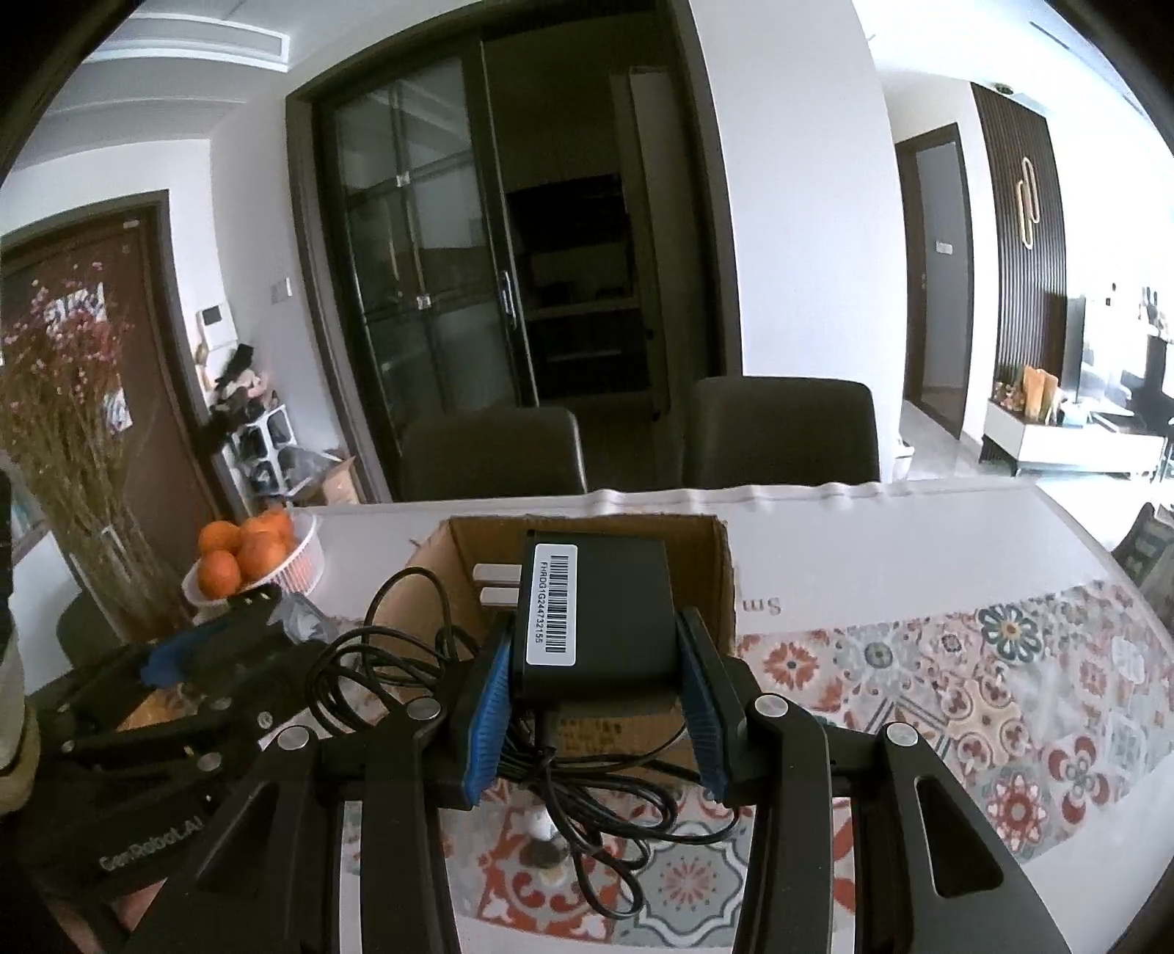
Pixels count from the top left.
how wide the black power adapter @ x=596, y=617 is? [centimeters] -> 4.0 cm
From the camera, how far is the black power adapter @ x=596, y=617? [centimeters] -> 11.1 cm
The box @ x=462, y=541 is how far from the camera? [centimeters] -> 38.7 cm
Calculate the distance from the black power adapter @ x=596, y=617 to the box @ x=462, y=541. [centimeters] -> 29.9 cm
